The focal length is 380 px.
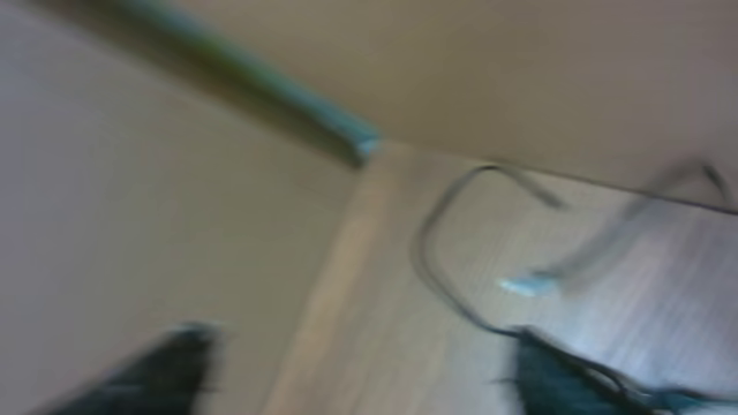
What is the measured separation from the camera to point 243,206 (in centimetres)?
50.9

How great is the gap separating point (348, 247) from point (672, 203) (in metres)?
0.399

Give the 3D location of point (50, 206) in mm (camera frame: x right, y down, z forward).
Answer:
(-320, 1, 375)

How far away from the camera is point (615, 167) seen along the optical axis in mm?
326

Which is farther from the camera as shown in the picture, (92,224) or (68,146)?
(92,224)

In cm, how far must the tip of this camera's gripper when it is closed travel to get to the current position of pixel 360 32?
25.4

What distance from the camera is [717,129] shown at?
21.2cm

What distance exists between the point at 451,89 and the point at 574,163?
145mm

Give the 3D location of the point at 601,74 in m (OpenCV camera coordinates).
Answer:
(0.131, -0.073, 0.207)

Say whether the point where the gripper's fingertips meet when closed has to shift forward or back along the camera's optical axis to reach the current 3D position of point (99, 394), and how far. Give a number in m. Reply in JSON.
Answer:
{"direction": "back", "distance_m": 0.035}

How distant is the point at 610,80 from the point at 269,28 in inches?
11.46

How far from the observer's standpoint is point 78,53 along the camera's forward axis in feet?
1.175

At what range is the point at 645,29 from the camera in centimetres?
16.3

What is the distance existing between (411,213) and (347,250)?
0.414 feet

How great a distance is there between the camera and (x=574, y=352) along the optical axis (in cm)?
34.2

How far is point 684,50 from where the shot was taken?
6.49 inches

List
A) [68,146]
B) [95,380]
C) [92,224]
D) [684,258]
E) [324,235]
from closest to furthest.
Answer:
1. [684,258]
2. [68,146]
3. [92,224]
4. [95,380]
5. [324,235]

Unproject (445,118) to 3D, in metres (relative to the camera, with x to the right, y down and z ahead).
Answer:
(0.083, -0.091, 0.391)

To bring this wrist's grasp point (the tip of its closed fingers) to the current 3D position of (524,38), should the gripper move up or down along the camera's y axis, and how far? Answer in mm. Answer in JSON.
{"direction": "up", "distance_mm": 127}

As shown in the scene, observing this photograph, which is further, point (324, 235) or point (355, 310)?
point (324, 235)

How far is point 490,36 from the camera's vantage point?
0.712ft

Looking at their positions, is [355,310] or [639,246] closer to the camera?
[639,246]

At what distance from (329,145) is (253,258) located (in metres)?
0.202

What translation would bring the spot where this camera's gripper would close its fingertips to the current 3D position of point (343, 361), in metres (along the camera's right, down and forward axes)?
(-0.032, 0.185, 0.431)

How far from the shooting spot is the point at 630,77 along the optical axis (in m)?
0.200

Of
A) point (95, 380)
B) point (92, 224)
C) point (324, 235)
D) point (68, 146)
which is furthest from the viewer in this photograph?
point (324, 235)

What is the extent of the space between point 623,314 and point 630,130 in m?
0.170
